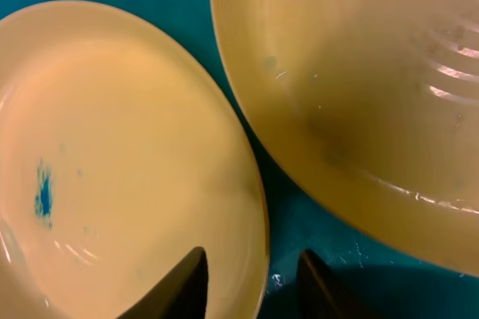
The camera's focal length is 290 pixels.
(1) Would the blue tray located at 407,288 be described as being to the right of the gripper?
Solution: yes
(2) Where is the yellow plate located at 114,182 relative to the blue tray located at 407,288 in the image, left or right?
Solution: left
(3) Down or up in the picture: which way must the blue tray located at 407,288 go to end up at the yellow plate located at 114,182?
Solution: up
